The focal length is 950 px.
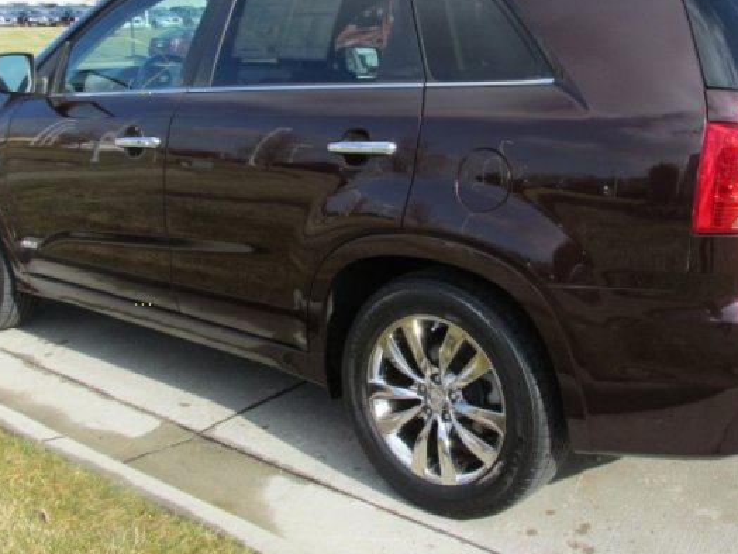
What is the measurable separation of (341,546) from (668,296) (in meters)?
1.34

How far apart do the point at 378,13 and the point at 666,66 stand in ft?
3.66

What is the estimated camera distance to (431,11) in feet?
10.4

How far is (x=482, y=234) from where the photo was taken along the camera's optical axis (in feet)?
9.40

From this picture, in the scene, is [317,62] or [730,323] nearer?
[730,323]

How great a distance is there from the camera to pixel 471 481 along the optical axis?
3.18 metres

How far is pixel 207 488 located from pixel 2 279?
2068 millimetres

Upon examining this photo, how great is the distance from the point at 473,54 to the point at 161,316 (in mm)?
1891

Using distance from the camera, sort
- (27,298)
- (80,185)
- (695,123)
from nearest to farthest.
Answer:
(695,123), (80,185), (27,298)

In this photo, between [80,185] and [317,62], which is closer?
[317,62]

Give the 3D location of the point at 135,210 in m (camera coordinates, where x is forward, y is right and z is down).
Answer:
(4.00, -0.97, -0.28)

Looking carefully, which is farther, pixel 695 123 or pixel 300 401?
pixel 300 401

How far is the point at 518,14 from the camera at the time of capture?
293 centimetres

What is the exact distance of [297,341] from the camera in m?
3.57

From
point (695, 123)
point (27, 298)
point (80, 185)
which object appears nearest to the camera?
point (695, 123)

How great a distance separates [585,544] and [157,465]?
1.66 m

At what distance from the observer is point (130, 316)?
432cm

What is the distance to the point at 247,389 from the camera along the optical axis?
176 inches

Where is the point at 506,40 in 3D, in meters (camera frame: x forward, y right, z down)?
(2.97, 0.44, -0.76)

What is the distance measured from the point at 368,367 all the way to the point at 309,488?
0.55m

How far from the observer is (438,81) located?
10.1 feet

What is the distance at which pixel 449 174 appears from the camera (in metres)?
2.95

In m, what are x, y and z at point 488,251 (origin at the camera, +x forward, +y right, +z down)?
(2.86, 0.36, -0.08)
